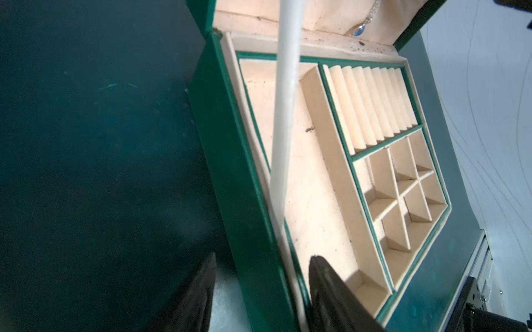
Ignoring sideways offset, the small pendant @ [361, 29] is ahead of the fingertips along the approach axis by 12.7 centimeters.
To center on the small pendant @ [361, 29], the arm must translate right.
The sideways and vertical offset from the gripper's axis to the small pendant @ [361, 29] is 8.4 centimeters to the right and 11.0 centimeters up.
